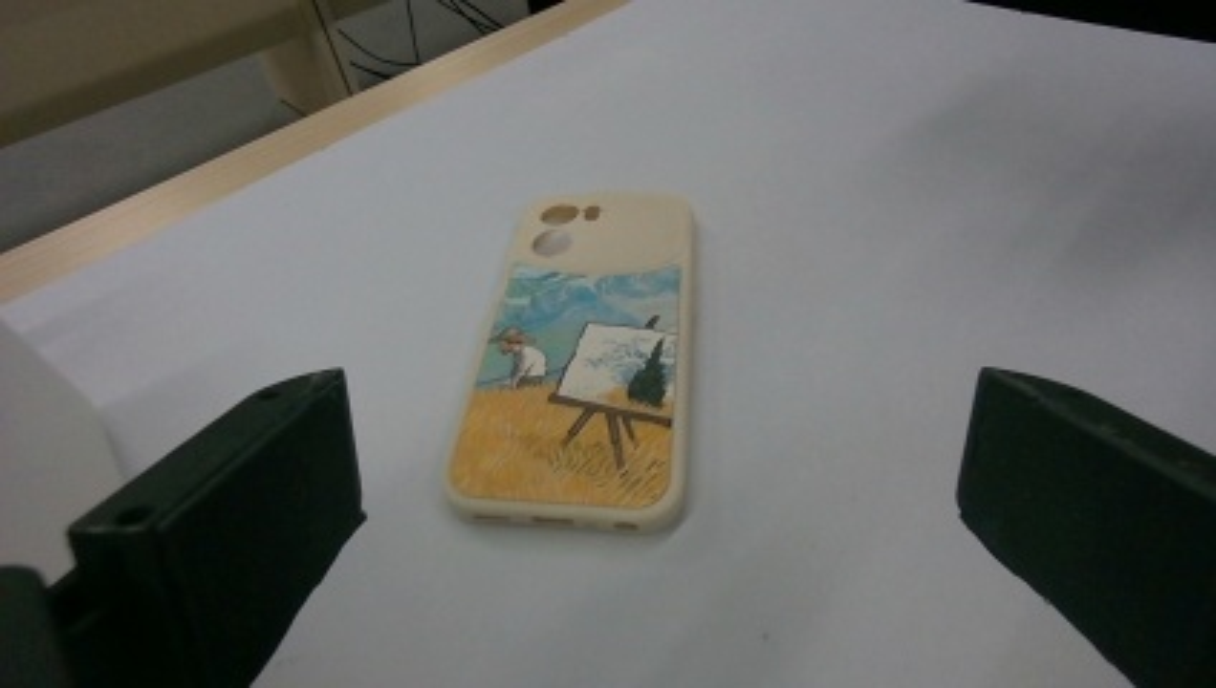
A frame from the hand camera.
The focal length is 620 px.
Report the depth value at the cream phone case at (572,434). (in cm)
It's about 21.1 cm away.
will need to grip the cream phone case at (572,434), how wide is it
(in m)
0.077 m wide.
